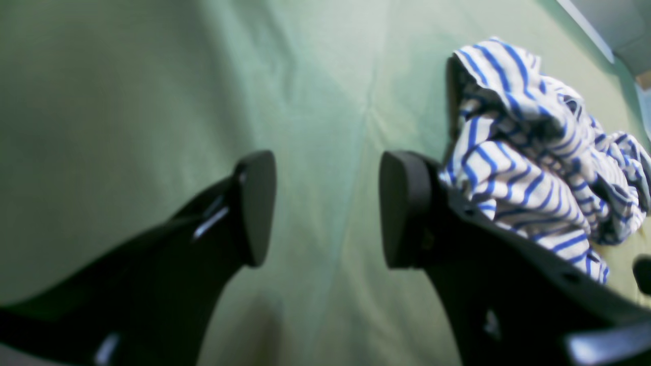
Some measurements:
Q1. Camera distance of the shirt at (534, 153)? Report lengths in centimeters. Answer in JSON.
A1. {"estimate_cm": 25.8}

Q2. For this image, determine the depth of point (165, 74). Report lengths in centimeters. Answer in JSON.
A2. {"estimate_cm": 18.0}

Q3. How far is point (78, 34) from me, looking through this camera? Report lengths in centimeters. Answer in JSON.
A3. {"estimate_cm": 16.5}

